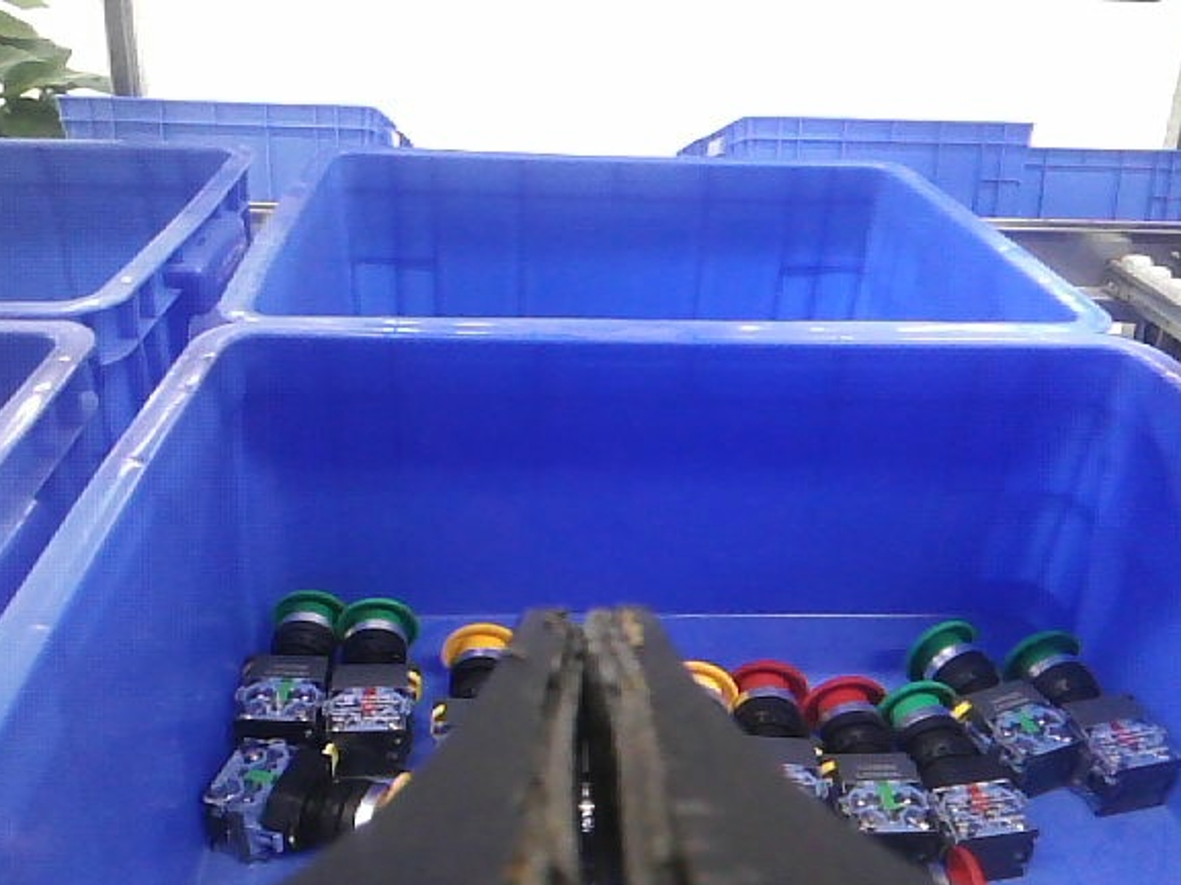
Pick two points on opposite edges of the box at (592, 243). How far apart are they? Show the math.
Physical size ≈ 42.9 cm
Opposite edges: (259, 235), (1027, 254)
Apparent size = √((1027 − 259)² + (254 − 235)²) = 768 px
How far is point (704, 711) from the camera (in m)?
0.088
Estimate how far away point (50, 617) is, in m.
0.270
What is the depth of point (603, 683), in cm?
10.0
